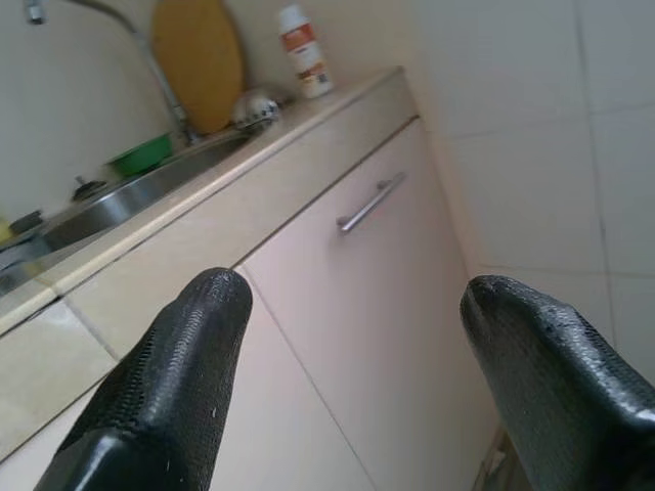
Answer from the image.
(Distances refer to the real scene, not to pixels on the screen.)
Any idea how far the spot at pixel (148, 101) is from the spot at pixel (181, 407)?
Somewhere around 102.5 cm.
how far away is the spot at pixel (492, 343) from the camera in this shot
It's about 8.7 cm away.
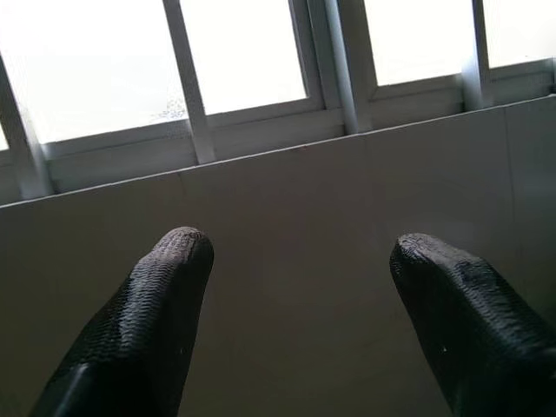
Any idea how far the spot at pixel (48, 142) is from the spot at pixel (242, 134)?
Somewhere around 21.2 cm.
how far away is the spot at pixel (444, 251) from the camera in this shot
It's about 8.3 cm away.
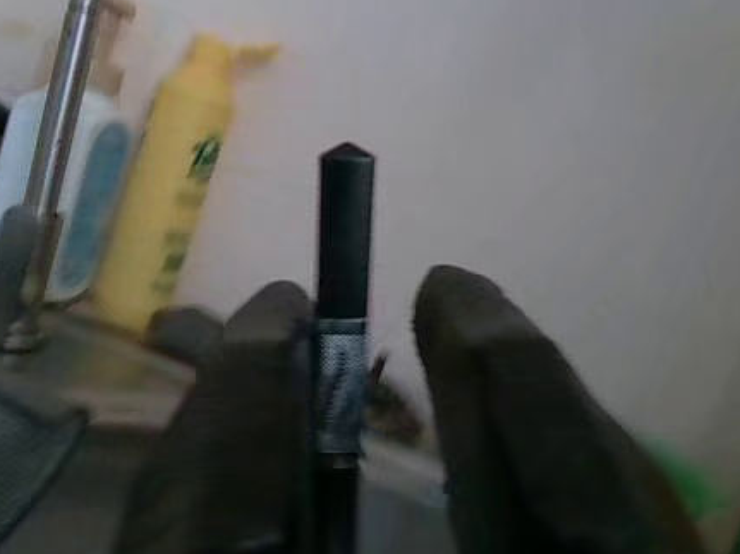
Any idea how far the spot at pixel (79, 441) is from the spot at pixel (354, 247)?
Somewhere around 26.7 cm.
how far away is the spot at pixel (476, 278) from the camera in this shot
It's about 10.4 cm away.
